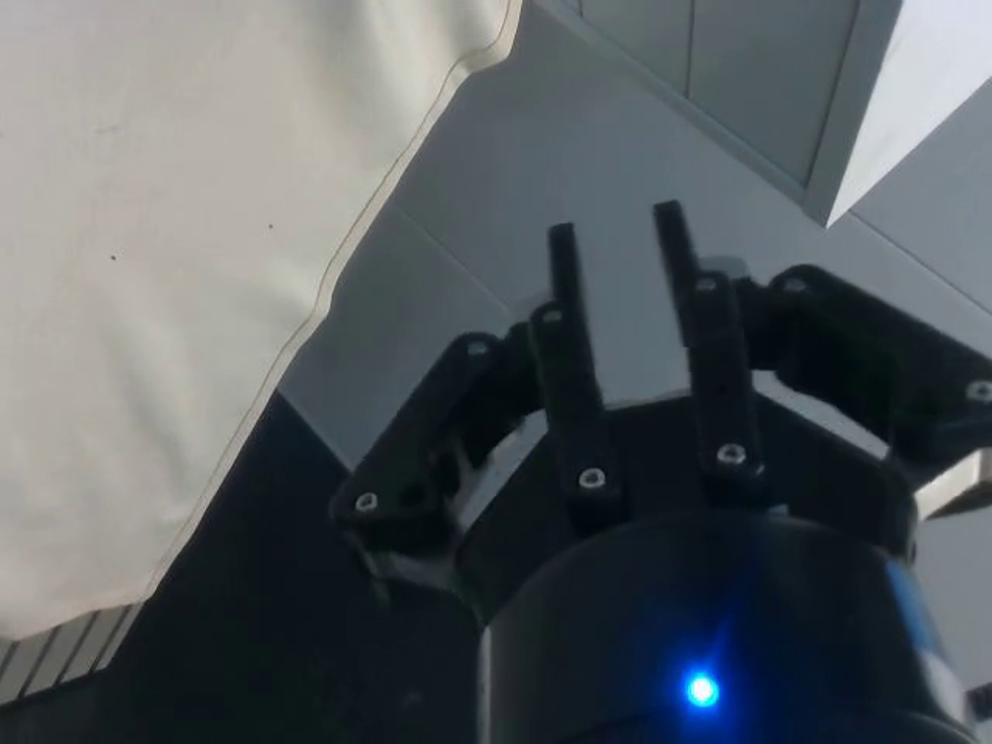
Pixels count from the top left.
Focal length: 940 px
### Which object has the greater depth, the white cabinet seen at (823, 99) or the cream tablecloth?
The cream tablecloth

